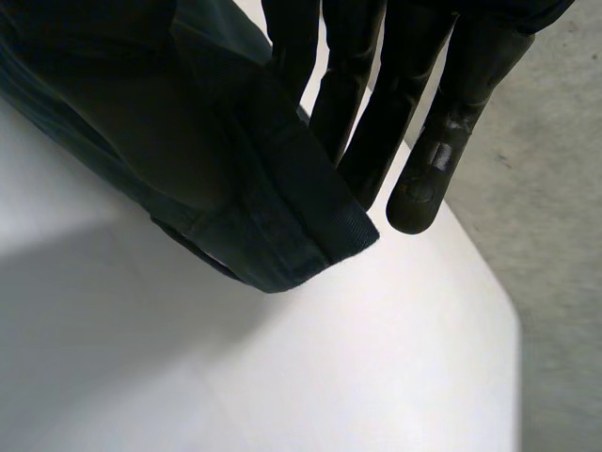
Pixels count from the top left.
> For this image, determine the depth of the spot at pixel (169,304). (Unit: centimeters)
18.9 centimeters
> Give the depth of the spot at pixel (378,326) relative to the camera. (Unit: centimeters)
31.8 centimeters
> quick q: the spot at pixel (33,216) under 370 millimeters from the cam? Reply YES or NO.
YES
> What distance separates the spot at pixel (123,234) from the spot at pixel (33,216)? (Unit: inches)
1.5 inches
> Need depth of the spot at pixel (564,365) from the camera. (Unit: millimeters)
621 millimeters
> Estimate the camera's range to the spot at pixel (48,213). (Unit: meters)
0.166 meters
